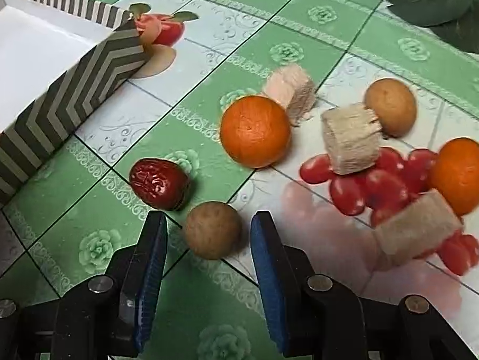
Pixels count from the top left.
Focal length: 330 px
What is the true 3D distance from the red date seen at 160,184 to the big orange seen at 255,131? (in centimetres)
4.3
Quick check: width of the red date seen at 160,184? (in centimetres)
2.7
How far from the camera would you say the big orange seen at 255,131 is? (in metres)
0.129
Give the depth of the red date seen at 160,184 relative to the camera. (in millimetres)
128
